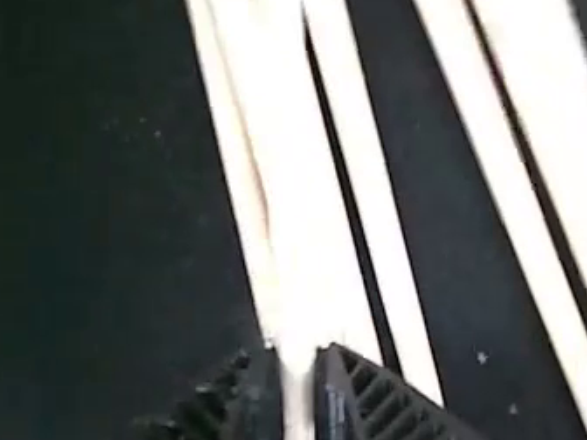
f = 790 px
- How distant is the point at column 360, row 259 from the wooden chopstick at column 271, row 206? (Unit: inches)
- 0.7 inches
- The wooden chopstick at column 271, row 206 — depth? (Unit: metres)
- 0.126 metres
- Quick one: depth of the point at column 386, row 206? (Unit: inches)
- 5.0 inches
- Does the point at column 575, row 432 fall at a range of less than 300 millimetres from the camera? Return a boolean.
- true
